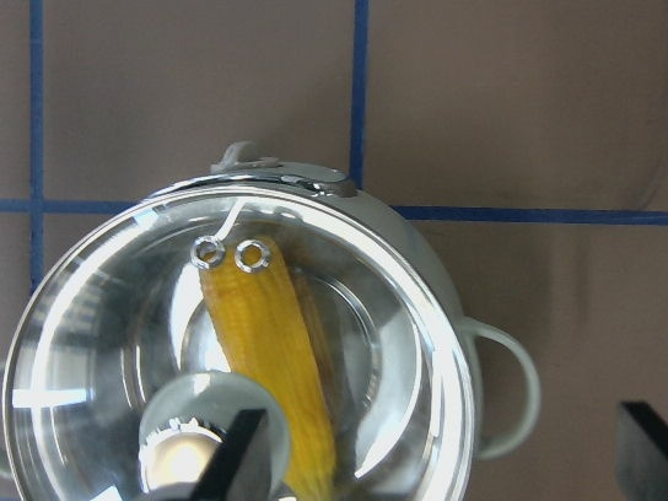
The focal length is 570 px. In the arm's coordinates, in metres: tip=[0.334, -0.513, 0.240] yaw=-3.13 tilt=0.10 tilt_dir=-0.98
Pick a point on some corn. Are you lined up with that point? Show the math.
Corn: at (254, 311)
Going straight down, the gripper lands at: (435, 324)
Offset right in the image ≈ -0.102 m
Offset up in the image ≈ 0.000 m
Image right, in the arm's axes = (cos(yaw), sin(yaw)) = (cos(-3.13), sin(-3.13)) = (-1.000, -0.012)
Image up, in the arm's axes = (-sin(yaw), cos(yaw)) = (0.012, -1.000)
Move = offset right × image right + offset up × image up = -0.102 × (-1.000, -0.012) + 0.000 × (0.012, -1.000) = (0.102, 0.001) m
New position = tip + move = (0.334, -0.513) + (0.102, 0.001) = (0.436, -0.512) m
Length of the move = √(0.102² + 0.001²) = 0.102 m
Lined up (within 0.02 m)? 0.102 ≥ 0.02, so no
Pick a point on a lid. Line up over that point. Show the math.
Lid: at (252, 280)
Going straight down, the gripper lands at: (435, 324)
Offset right in the image ≈ -0.103 m
Offset up in the image ≈ 0.017 m
Image right, in the arm's axes = (cos(yaw), sin(yaw)) = (cos(-3.13), sin(-3.13)) = (-1.000, -0.012)
Image up, in the arm's axes = (-sin(yaw), cos(yaw)) = (0.012, -1.000)
Move = offset right × image right + offset up × image up = -0.103 × (-1.000, -0.012) + 0.017 × (0.012, -1.000) = (0.103, -0.016) m
New position = tip + move = (0.334, -0.513) + (0.103, -0.016) = (0.437, -0.529) m
Length of the move = √(0.103² + (-0.016)²) = 0.104 m
Lined up before the move (within 0.02 m)? 0.104 ≥ 0.02, so no
